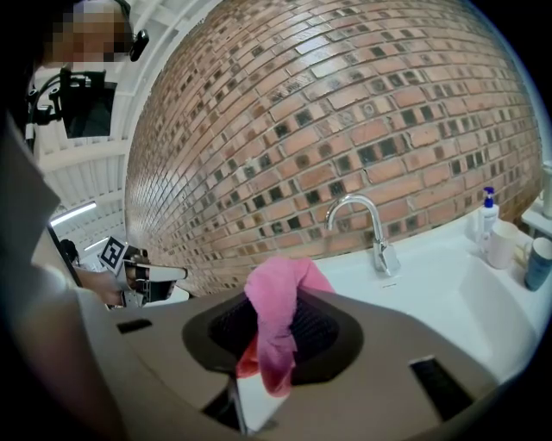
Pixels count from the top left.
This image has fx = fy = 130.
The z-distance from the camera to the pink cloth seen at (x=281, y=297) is 8.5 cm.
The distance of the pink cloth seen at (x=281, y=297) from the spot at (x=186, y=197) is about 82.6 cm.
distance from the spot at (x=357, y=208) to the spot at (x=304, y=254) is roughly 26.2 cm
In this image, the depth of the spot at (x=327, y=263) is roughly 45.3 cm.
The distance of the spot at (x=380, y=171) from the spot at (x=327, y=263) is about 35.8 cm.
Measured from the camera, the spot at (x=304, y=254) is 50.2 cm away.
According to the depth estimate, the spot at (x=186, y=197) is 68.7 cm from the camera.
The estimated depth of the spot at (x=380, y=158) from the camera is 29.3 cm.
